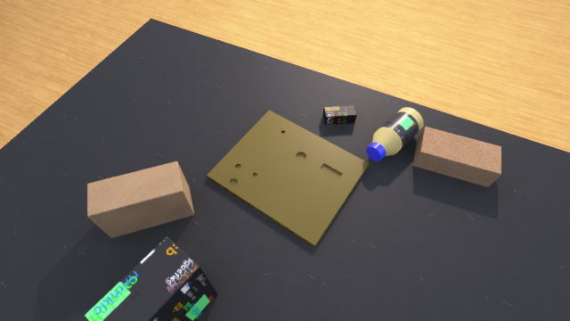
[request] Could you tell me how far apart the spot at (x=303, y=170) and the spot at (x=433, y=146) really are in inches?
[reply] 8.4
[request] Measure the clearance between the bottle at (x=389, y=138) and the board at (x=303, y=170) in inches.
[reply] 0.3
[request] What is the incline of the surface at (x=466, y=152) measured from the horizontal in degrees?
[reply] 0
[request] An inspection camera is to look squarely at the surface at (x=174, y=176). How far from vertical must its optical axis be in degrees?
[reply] 1
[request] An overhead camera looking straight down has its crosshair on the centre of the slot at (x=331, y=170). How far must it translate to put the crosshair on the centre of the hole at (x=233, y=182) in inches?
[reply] 6.3
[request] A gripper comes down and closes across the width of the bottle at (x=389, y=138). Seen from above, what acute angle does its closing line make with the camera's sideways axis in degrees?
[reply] 45
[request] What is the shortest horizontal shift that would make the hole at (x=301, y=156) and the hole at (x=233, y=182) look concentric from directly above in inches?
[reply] 4.8
